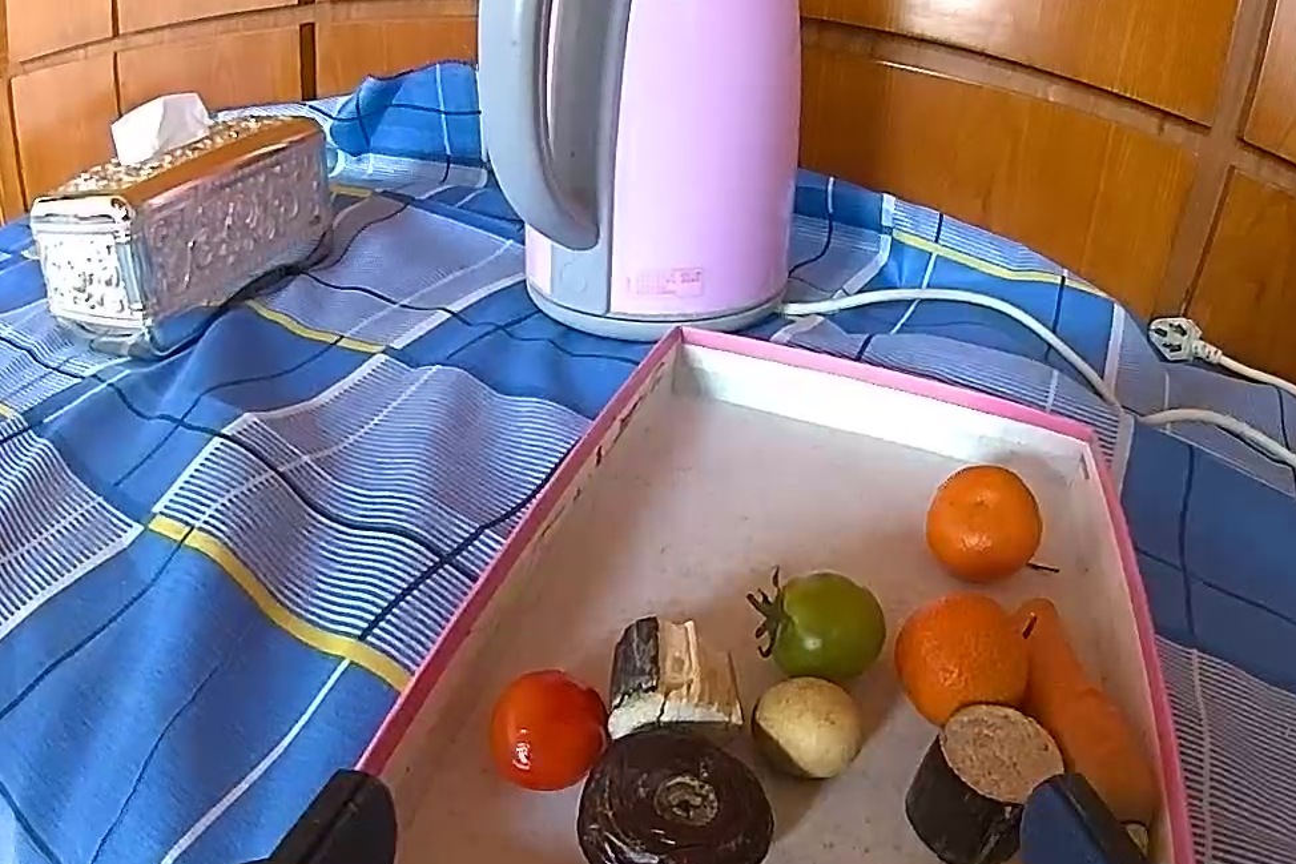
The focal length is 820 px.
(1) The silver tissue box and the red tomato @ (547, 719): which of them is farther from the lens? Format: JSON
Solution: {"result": "silver tissue box"}
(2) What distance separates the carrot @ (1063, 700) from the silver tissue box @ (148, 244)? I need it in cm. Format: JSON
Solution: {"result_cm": 45.2}
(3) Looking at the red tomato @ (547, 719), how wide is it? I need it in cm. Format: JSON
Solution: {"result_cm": 2.7}
